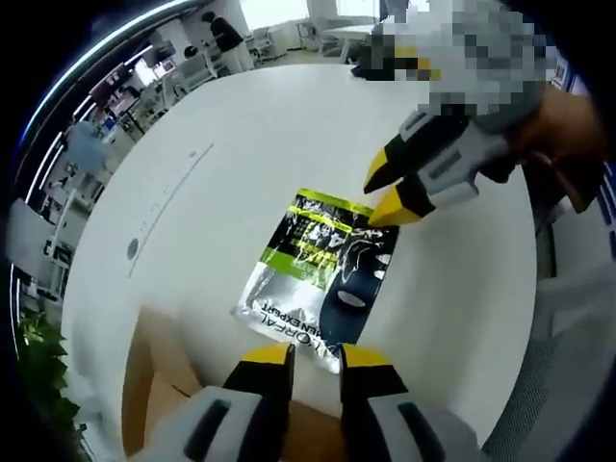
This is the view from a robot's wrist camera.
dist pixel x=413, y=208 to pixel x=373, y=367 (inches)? 4.0 in
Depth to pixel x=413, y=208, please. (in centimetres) 12.6 cm
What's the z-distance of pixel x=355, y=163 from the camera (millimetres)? 237 mm
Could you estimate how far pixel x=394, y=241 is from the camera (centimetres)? 19.3 cm
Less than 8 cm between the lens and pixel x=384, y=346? no
